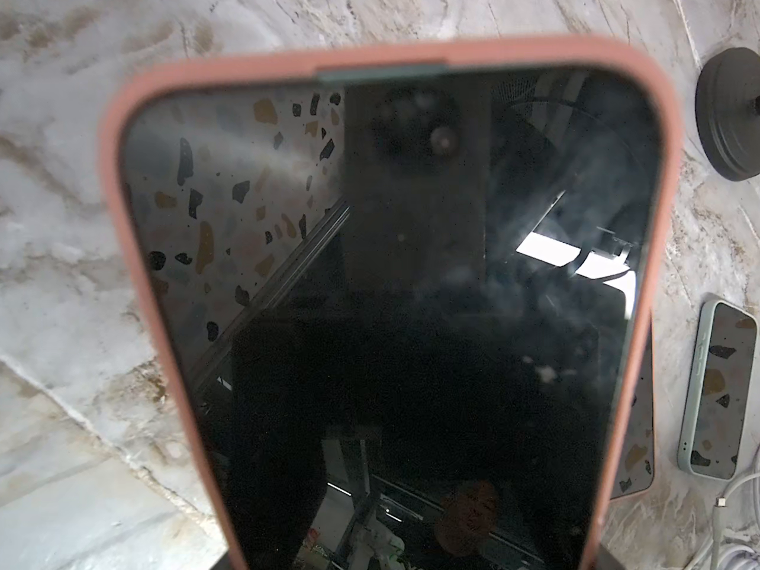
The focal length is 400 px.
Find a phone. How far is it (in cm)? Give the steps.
Pixel: (711, 427)
Endpoints: (705, 476), (732, 305)
Apparent span = √((732 - 705)² + (476 - 305)²) = 173 px
Physical span ≈ 14.7 cm
Depth = focal length · physical span / apparent span = 400 · 14.7 / 173 = 34.0 cm
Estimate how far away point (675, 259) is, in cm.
35.2
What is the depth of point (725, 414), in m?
0.363
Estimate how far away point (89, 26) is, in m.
0.184
